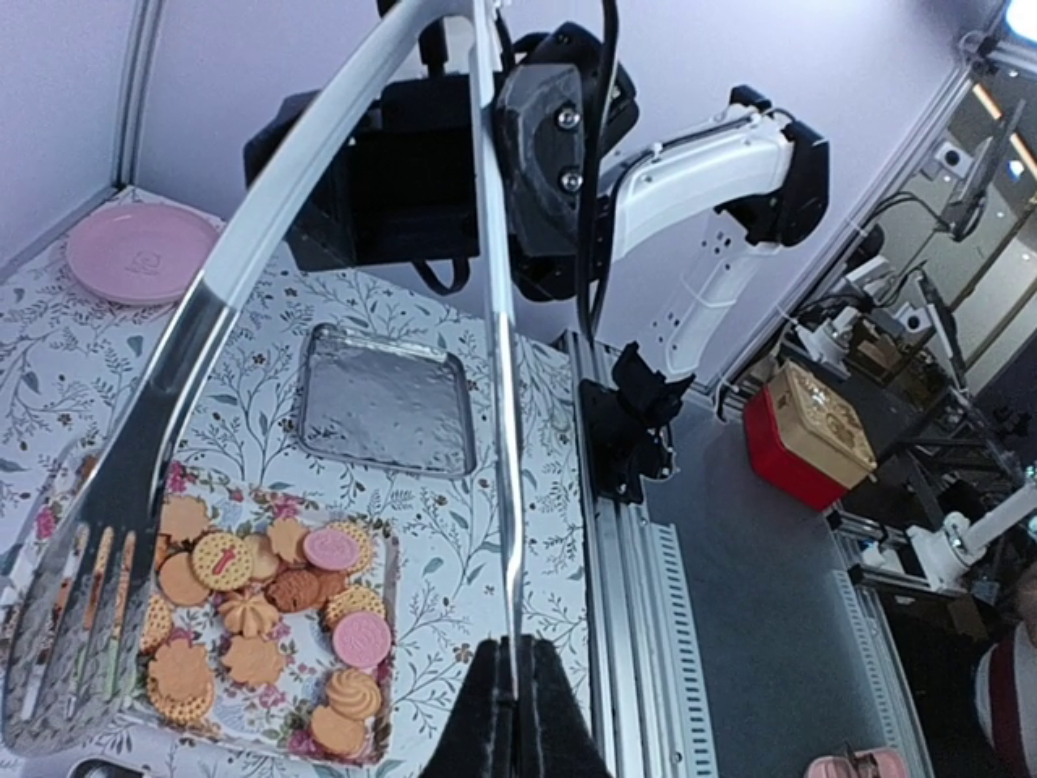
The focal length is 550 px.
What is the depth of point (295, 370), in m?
0.55
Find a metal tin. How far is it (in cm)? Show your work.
Pixel: (386, 404)
Opposite edges: (303, 386), (471, 416)
Size in the image = sqrt((471 - 303)**2 + (416 - 386)**2) = 171 px
Actual size ~ 18.7 cm
Distance from the camera = focal length * actual size / size in the image = 550 * 18.7 / 171 = 60.1 cm
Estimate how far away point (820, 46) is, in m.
0.55
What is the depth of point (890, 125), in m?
0.61
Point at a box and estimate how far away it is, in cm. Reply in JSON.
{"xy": [804, 433], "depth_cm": 75.6}
